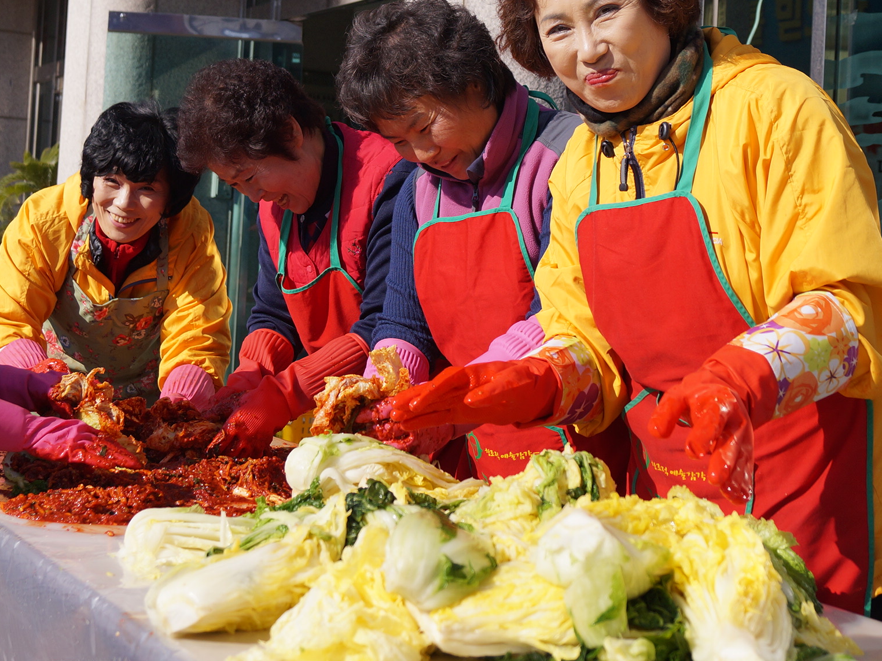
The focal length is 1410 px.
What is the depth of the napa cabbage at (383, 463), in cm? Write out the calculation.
Edges: (286, 476), (482, 482)
True span: about 24.8 cm
Span in pixels = sqrt((482 - 286)^2 + (482 - 476)^2) = 196 px
Depth = focal length * true span / span in pixels = 1410 * 24.8 / 196 = 178.4 cm
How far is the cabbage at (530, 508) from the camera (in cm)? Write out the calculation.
Edges: (480, 535), (594, 457)
True span: about 15.6 cm
Span in pixels = sqrt((594 - 480)^2 + (535 - 457)^2) = 138 px
Depth = focal length * true span / span in pixels = 1410 * 15.6 / 138 = 159.4 cm
